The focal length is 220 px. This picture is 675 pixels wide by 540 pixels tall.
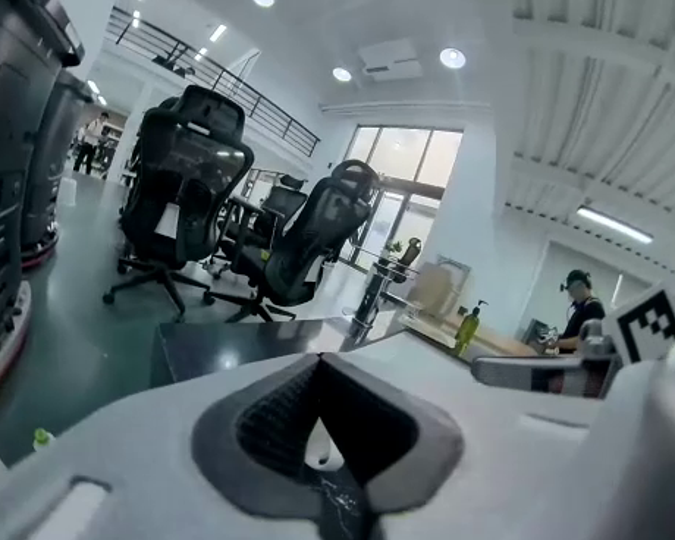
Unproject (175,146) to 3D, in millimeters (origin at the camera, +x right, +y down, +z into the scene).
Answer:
(-664, -503, 688)

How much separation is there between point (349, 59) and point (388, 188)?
360.4 centimetres

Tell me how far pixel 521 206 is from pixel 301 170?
224.96 inches

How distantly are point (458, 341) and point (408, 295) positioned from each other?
12.463 ft

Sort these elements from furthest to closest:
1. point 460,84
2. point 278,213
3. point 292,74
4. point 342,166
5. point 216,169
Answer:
point 292,74 → point 460,84 → point 278,213 → point 342,166 → point 216,169

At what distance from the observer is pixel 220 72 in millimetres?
3678

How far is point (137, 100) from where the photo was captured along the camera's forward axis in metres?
2.531

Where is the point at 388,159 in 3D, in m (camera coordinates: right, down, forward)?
(1.419, -2.994, 5.535)

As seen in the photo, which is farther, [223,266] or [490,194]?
[490,194]

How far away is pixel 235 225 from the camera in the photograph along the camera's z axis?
73.25 inches

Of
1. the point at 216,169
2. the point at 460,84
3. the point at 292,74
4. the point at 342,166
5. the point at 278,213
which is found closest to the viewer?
the point at 216,169

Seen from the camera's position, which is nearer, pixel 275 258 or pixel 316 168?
pixel 275 258

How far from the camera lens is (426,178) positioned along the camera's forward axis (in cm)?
498.0

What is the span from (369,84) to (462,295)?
6.149 meters

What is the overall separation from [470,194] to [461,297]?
2.160m

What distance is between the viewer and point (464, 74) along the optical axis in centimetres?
358.5

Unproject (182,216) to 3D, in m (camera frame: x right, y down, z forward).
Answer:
(-0.714, -0.239, 0.863)

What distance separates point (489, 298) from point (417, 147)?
13.148 ft

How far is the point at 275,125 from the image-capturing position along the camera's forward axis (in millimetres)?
5209

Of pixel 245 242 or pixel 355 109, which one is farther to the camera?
pixel 355 109

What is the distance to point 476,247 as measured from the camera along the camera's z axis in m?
4.150

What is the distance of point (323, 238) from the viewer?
1.123 m

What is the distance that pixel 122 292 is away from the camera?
939 mm
